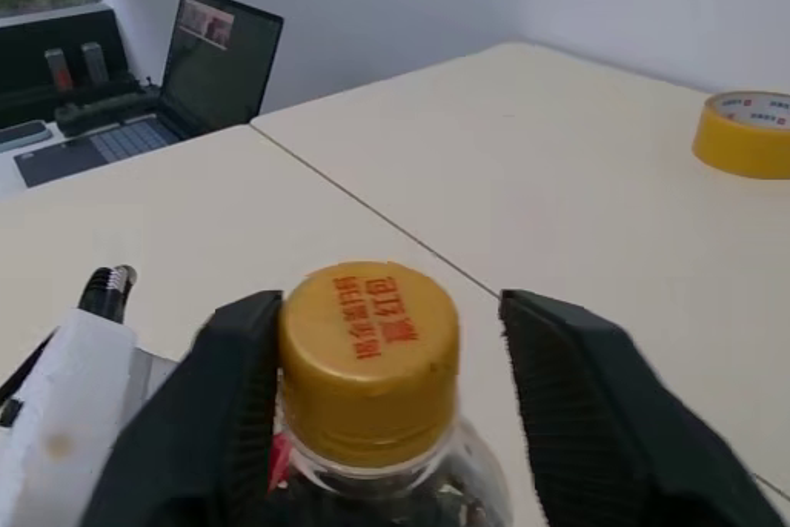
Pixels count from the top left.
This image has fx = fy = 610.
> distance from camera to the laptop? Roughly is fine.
37 inches
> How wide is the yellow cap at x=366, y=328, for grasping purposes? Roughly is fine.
1 inch
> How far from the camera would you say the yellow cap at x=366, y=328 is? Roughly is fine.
3 inches
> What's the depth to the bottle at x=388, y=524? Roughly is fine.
4 inches
